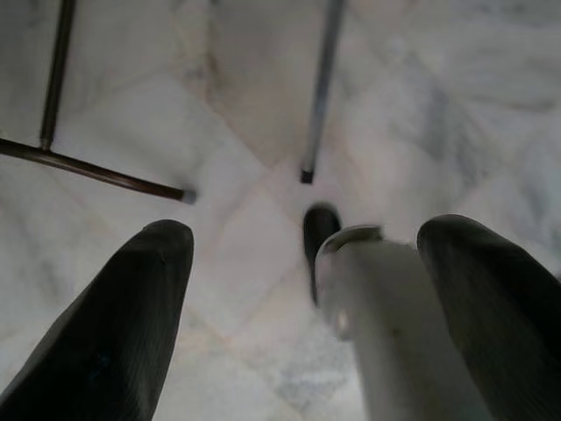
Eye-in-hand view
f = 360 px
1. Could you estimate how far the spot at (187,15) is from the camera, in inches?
~24.9 inches
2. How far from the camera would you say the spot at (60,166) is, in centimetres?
~52.4 centimetres
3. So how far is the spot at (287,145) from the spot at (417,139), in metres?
~0.238 metres
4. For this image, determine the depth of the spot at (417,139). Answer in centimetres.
~64.6 centimetres
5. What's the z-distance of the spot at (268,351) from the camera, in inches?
~26.1 inches
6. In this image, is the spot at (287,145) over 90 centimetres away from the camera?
no
